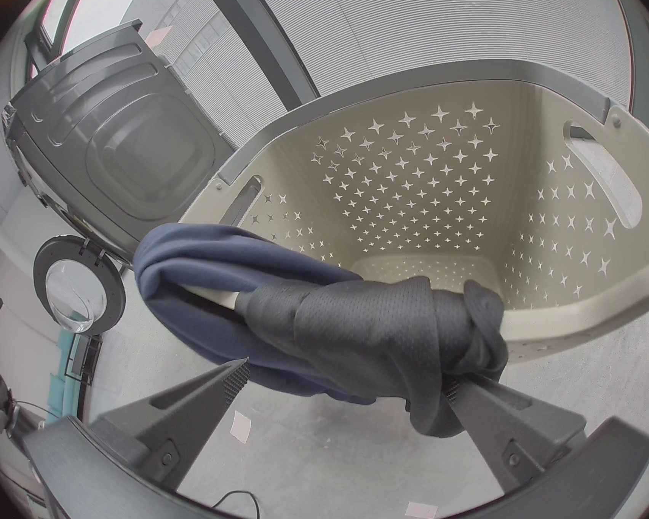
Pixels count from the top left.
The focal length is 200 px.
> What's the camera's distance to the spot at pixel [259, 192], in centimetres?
26.6 cm.
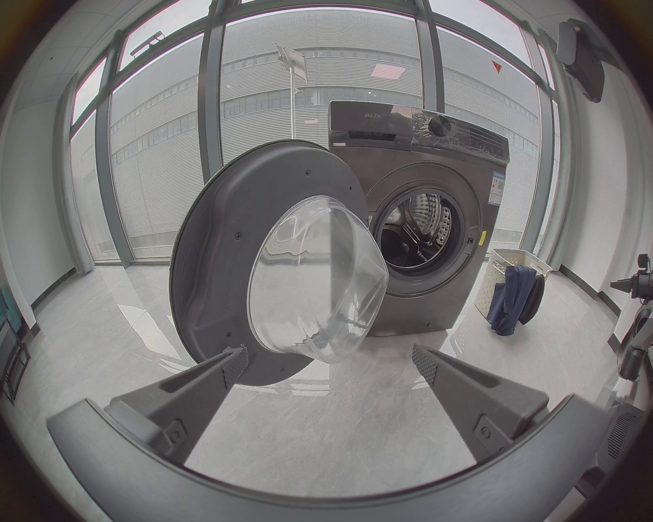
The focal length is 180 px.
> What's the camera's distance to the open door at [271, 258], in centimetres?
21.7 cm.
